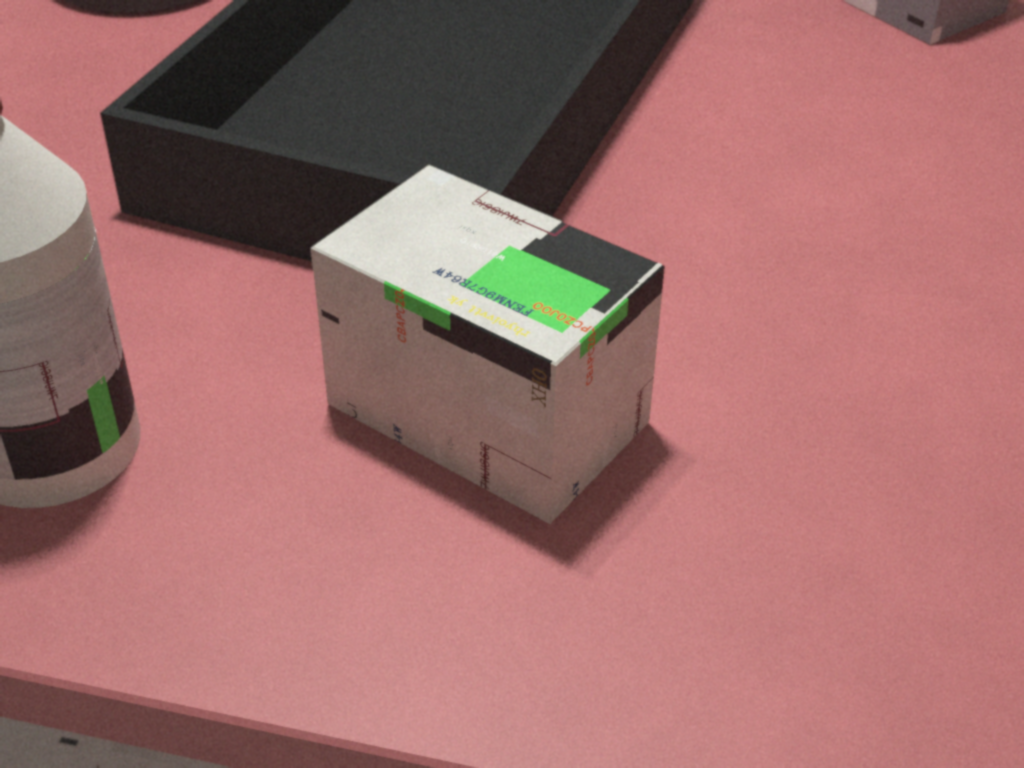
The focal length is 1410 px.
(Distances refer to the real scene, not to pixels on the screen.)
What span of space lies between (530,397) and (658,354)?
12.2 centimetres

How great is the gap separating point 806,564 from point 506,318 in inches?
5.55

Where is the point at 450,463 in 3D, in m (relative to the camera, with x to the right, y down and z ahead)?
(-0.023, 0.030, 0.540)

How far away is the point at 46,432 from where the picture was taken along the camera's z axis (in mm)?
505

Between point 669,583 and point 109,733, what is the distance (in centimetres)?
20.0

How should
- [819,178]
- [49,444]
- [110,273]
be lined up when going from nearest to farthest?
[49,444] < [110,273] < [819,178]

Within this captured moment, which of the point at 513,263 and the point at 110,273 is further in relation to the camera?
the point at 110,273

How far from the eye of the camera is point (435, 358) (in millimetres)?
509

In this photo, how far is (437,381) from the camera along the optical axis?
516mm

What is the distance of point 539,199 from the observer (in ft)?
2.109

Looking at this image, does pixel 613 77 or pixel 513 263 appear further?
pixel 613 77

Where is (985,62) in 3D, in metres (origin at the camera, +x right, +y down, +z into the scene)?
(0.262, -0.178, 0.783)

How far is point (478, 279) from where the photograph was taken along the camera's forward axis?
19.84 inches

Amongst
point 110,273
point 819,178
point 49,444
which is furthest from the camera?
point 819,178

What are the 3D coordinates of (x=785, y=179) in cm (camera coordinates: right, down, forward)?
(13.4, -10.1, 69.5)

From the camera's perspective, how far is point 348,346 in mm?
539

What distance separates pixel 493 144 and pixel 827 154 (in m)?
0.168

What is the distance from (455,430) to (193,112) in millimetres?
263

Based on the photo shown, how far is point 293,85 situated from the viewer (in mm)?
753

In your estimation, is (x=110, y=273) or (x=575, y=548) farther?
(x=110, y=273)

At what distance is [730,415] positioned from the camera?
0.568m

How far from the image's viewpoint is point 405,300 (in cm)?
50.1

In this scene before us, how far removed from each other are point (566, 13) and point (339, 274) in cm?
35.9
